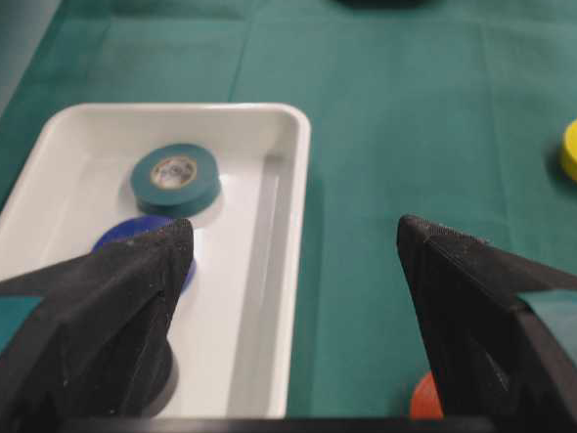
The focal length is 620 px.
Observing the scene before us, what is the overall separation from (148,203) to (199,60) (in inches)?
8.47

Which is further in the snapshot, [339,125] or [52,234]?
[339,125]

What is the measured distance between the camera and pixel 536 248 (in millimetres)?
458

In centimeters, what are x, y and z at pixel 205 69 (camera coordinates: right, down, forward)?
(-8.3, -14.8, 62.3)

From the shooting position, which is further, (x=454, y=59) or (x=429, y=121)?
(x=454, y=59)

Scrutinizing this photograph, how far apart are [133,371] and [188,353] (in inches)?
11.78

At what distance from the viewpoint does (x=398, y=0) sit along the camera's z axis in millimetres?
679

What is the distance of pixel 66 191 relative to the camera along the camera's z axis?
52.2 centimetres

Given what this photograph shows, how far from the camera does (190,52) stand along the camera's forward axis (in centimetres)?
64.4

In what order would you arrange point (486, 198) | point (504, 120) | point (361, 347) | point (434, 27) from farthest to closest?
point (434, 27)
point (504, 120)
point (486, 198)
point (361, 347)

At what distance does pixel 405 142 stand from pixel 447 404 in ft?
1.393

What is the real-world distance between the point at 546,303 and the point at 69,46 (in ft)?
2.171

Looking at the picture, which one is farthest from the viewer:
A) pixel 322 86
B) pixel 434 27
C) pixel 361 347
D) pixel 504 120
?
pixel 434 27

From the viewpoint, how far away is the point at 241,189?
514 mm

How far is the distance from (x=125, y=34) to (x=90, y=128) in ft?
0.616

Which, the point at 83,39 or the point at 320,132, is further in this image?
the point at 83,39

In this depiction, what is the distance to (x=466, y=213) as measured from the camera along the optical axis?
1.584 ft

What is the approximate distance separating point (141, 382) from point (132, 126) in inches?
16.55

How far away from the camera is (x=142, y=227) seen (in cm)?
46.4

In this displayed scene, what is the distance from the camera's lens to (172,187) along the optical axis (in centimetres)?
49.0

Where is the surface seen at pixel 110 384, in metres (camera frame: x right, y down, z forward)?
(-0.036, 0.034, 0.127)

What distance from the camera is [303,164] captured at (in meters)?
0.476

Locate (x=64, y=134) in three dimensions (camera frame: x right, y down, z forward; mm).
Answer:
(-189, -69, 519)
